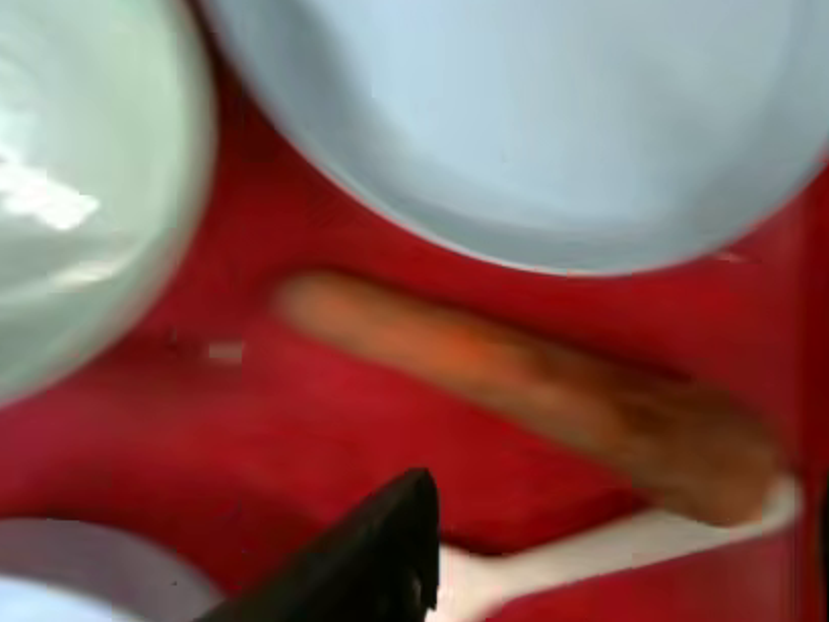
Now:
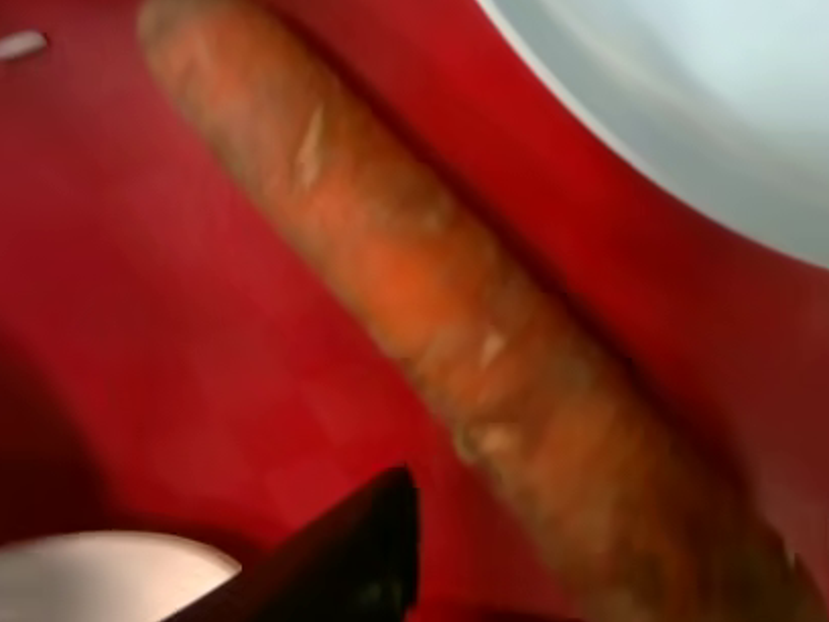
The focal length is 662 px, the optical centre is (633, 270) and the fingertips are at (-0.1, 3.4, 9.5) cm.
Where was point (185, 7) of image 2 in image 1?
[308, 282]
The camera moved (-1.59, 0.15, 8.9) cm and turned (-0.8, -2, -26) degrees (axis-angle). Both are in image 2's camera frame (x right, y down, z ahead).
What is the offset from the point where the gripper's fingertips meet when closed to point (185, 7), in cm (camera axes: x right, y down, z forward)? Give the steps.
In image 1: (308, 282)
Lens distortion: small
With the camera's turn undone = (308, 282) rotated by (0.8, 2, 26) degrees = (364, 136)
Disparity in x = 364 − 185 = 179 px
Pixels from centre = 364 − 633 = -269 px
Depth = (focal length × move right − pixels from centre × move ahead) / disparity = (662 × (-1.59) − (-269) × 8.9) / 179 = (-1052.58 − (-2394.1)) / 179 = 1341.52 / 179 = 7.5 cm
Right of the camera = (x − centre x) × depth / focal length = (185 − 633) × 7.5 / 662 = -5.1 cm
Down from the camera = (y − centre y) × depth / focal length = (7 − 270) × 7.5 / 662 = -3.0 cm
From the fingertips = (right, down, depth) − fingertips = (-5.1, -3.0, 7.5) − (-0.1, 3.4, 9.5) = (-5.0, -6.4, -2.0) cm
Between the fingers? no
